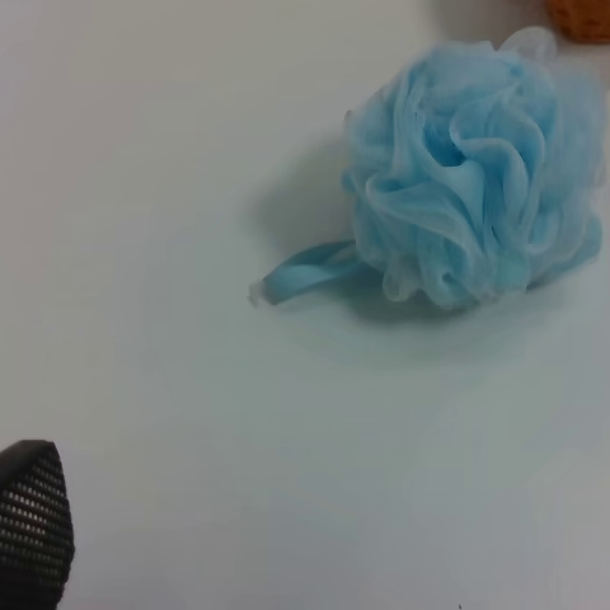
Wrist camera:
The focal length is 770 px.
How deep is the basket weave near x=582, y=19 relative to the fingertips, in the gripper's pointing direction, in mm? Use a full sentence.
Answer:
The along-axis distance from the fingertips to the basket weave near x=582, y=19 works out to 425 mm.
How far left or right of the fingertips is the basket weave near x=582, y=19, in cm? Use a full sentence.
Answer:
Measured left/right from the fingertips, the basket weave near x=582, y=19 sits 14.1 cm to the right.
